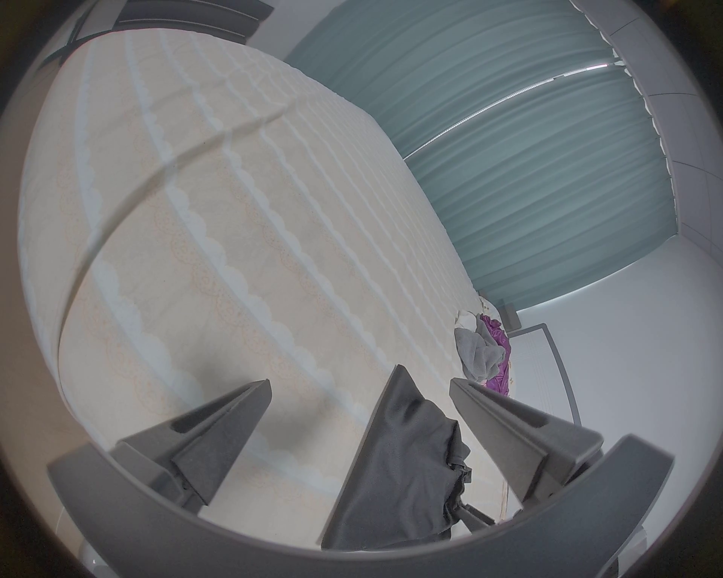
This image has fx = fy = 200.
How far apart are point (328, 370) and point (281, 415) in real space, point to point, in cm? Round it. Number only.
Answer:
6
How far back from the lens is point (488, 158), in cm? Round it. Number only.
Answer:
108
Given 20 cm, is point (430, 271) nearer the camera than that? (Y/N)
Answer:
N.
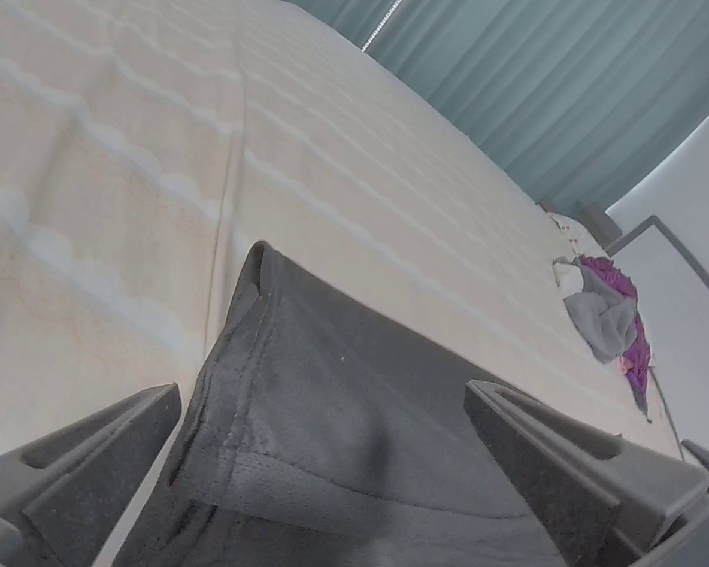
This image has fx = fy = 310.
How far apart are point (514, 402) and point (424, 364) in real space, point to point, in cm? Round it. Number only.
Answer:
12
How far back from the lens is point (439, 167), in cm? Round it. Number only.
Answer:
52
Given 10 cm, is point (381, 391) nearer the camera than that? (Y/N)
Answer:
N.
